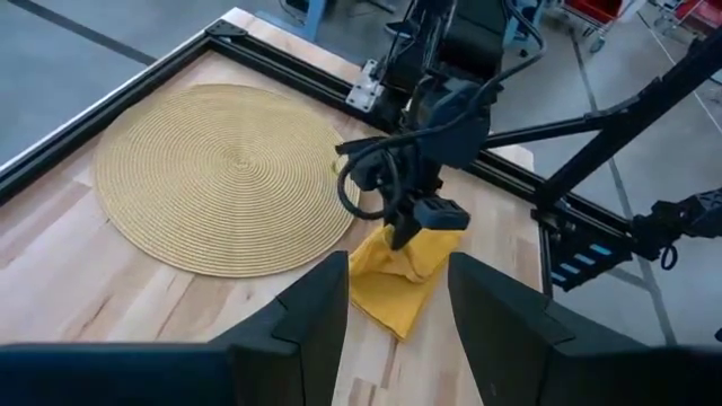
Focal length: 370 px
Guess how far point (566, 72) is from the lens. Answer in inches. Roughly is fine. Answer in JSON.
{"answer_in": 145}
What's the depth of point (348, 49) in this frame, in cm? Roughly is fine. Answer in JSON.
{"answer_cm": 253}
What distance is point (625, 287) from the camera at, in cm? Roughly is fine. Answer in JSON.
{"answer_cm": 191}
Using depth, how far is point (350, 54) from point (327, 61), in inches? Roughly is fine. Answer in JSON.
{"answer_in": 72}
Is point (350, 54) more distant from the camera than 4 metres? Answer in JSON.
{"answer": false}
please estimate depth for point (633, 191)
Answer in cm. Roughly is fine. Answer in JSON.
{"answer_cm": 258}
